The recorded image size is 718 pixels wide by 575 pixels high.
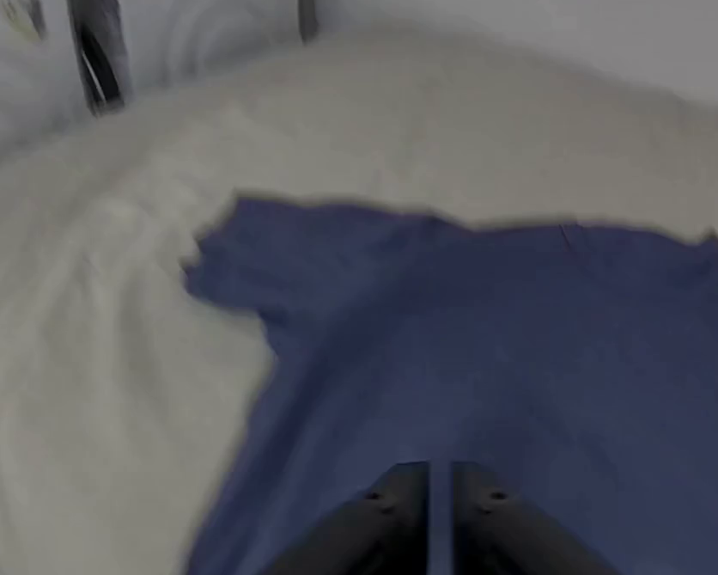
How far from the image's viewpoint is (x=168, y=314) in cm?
36.0

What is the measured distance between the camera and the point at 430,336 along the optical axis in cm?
33.0

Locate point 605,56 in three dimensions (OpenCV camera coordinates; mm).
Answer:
(549, -530, 927)

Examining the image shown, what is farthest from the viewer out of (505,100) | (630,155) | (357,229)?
(505,100)

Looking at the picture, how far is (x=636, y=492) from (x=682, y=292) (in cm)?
20.0

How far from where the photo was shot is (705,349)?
11.61 inches

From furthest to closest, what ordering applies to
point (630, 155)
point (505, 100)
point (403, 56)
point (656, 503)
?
point (403, 56) → point (505, 100) → point (630, 155) → point (656, 503)

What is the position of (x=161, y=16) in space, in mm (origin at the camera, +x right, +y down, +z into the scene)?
(-423, -533, 848)

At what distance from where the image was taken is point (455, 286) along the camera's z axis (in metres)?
0.36

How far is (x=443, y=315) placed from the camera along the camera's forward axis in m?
0.34

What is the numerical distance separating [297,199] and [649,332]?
34.5 cm

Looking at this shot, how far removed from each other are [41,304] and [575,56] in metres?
1.12

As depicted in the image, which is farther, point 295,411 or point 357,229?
point 357,229

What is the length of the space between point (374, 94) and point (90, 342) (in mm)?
566

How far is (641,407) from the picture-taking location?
0.862 feet

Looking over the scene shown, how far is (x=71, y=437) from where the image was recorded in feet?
0.90

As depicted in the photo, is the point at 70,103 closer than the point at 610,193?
No

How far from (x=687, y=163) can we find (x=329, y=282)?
51.6 centimetres

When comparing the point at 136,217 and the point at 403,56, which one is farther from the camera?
the point at 403,56

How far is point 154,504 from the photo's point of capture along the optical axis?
9.63 inches

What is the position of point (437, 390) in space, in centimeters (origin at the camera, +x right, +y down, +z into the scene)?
(4.8, 6.5, 29.7)

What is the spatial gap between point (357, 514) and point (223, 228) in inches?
15.37

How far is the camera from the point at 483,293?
0.36 metres
